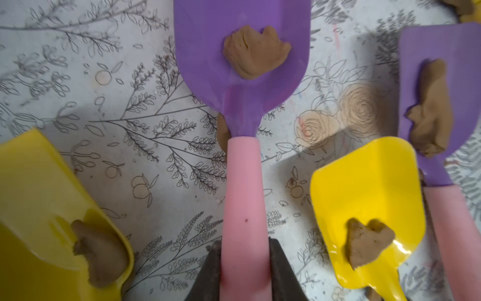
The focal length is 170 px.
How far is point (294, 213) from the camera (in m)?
0.117
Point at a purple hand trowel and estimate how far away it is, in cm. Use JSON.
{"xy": [206, 20], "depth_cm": 9.9}
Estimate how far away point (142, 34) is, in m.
0.108
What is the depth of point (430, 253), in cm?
12.8
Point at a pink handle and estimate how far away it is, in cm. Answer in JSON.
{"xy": [244, 253], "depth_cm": 7.2}
